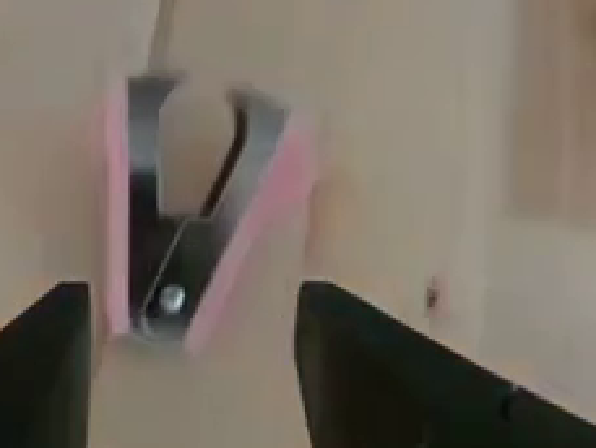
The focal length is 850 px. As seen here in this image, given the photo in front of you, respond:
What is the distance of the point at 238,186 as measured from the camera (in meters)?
0.18

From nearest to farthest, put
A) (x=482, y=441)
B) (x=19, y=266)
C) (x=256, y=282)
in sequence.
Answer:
(x=482, y=441)
(x=19, y=266)
(x=256, y=282)

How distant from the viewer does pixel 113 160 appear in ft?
0.55

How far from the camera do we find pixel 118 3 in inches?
7.43

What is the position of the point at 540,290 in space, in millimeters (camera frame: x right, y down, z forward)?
(57, 16, 223)

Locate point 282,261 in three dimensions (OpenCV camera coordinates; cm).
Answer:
(-0.4, 0.8, 19.5)

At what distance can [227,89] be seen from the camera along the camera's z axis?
0.645 ft

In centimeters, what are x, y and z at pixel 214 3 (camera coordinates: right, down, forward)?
(-2.0, -5.2, 19.9)

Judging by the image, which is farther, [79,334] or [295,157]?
[295,157]

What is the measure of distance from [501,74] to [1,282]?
13.7cm

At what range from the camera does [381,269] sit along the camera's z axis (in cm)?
20.6

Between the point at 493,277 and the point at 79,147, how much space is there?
0.344 ft

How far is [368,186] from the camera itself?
0.21 meters

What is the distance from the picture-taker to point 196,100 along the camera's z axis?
0.633 feet

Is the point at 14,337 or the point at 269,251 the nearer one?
the point at 14,337

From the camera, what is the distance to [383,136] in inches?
8.34

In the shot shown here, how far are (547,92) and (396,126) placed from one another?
0.152ft

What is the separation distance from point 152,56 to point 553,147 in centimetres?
10.7

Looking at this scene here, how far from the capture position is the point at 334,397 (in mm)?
96

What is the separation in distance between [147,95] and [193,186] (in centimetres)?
2.9

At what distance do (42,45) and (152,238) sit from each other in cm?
5.1

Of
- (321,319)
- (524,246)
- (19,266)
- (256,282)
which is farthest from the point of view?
(524,246)

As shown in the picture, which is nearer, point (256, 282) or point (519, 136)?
point (256, 282)
